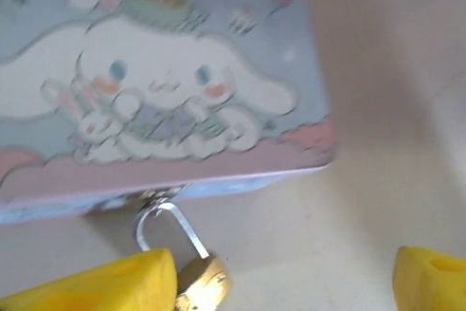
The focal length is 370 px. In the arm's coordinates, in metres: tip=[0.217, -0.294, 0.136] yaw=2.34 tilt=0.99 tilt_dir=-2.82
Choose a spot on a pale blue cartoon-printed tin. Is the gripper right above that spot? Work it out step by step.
Pale blue cartoon-printed tin: at (146, 63)
Where the gripper would land: (148, 278)
Error right in the picture ≈ -0.031 m
Error up in the picture ≈ 0.080 m
Picture right, in the arm's axes = (cos(yaw), sin(yaw)) = (cos(2.34), sin(2.34)) = (-0.696, 0.718)
Picture up, in the arm's axes = (-sin(yaw), cos(yaw)) = (-0.718, -0.696)
Move = error right × picture right + error up × picture up = -0.031 × (-0.696, 0.718) + 0.080 × (-0.718, -0.696) = (-0.036, -0.078) m
Goal = tip + move = (0.217, -0.294) + (-0.036, -0.078) = (0.181, -0.372) m
Length of the move = √((-0.036)² + (-0.078)²) = 0.086 m
Lined up (within 0.02 m)? 0.086 ≥ 0.02, so no
